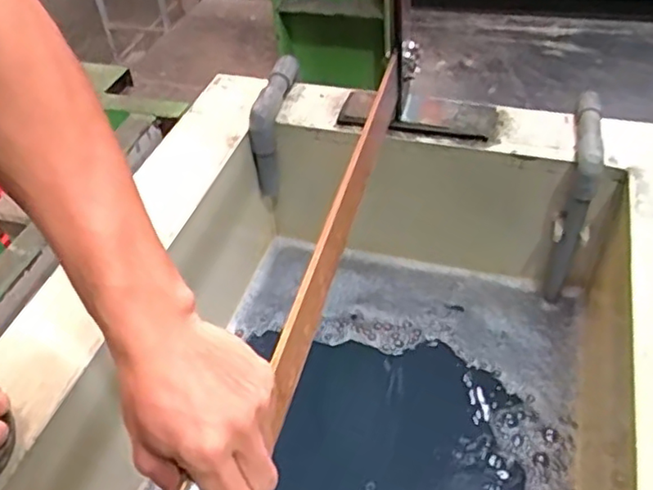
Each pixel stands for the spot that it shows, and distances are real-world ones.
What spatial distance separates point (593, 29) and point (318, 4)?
1.15 meters

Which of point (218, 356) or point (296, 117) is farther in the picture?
point (296, 117)

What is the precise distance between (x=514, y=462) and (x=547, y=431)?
5.9cm

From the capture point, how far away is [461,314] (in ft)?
2.92

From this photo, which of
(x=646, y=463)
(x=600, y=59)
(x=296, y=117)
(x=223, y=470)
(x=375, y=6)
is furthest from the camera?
(x=600, y=59)

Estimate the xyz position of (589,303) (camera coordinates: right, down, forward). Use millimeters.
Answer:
(382, 85, 906)

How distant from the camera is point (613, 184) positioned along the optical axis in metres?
0.79

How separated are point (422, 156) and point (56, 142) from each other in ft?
1.88

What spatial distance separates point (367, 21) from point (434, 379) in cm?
80.0

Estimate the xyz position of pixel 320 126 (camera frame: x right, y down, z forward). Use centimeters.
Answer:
(-0.9, -16.4, 86.6)

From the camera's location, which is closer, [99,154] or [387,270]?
[99,154]

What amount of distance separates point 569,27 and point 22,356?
1.96 m

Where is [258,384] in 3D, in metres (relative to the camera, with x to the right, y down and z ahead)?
(-0.040, 0.082, 0.367)

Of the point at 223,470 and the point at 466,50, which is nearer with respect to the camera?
the point at 223,470

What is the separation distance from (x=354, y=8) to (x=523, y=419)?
88.8 cm

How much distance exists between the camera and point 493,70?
1.93 meters

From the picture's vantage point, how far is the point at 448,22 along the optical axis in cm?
204.5

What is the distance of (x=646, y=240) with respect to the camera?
0.68m

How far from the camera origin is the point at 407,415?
794 mm

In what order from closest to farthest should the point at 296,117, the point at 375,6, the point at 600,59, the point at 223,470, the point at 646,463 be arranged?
the point at 223,470 < the point at 646,463 < the point at 296,117 < the point at 375,6 < the point at 600,59

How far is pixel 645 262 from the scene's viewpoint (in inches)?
25.57

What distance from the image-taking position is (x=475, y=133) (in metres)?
0.81

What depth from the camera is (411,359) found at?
844 millimetres
